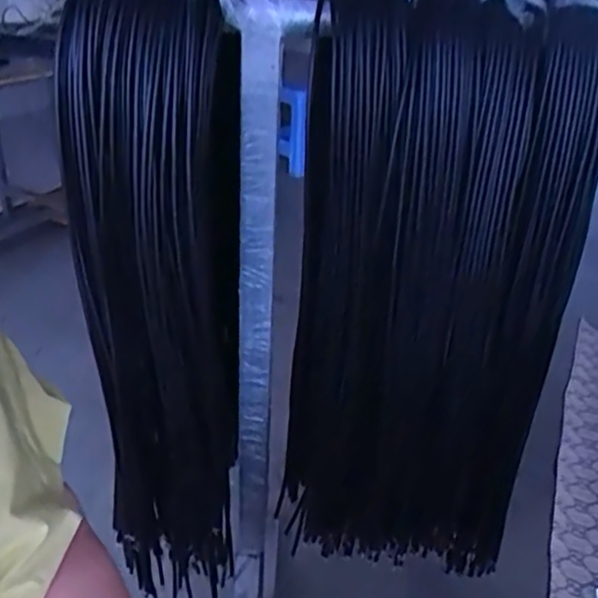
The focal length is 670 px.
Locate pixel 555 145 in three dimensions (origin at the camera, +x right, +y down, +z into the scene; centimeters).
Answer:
(22.2, -13.3, 58.3)

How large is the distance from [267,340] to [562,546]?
41.9cm

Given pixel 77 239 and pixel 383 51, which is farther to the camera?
pixel 77 239

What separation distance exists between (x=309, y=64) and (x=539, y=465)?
0.900 meters

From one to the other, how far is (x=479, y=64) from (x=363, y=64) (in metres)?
0.096

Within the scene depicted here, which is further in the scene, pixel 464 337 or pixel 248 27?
pixel 464 337

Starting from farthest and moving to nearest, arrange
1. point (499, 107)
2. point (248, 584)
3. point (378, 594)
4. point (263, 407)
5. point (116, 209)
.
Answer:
1. point (378, 594)
2. point (248, 584)
3. point (263, 407)
4. point (116, 209)
5. point (499, 107)

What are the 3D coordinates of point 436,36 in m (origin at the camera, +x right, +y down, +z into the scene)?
(0.112, -0.213, 0.549)

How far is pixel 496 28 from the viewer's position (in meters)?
0.521

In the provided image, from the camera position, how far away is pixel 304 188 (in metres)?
0.659

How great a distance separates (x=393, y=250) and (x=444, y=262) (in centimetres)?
5.2

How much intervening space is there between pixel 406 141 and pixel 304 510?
1.794ft

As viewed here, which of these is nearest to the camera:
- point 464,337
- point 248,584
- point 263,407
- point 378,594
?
point 464,337

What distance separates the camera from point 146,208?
1.966ft

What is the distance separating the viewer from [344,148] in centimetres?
61.7

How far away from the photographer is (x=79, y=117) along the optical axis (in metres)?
0.578

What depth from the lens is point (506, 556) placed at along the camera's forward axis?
1.186 m

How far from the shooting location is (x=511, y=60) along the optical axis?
1.743 ft

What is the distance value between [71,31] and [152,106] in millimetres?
90

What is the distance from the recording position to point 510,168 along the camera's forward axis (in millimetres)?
583

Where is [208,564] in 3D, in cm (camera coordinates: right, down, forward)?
(-11.4, 33.4, 82.8)

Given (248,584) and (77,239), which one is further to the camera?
(248,584)

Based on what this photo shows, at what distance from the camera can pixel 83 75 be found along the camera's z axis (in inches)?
22.39
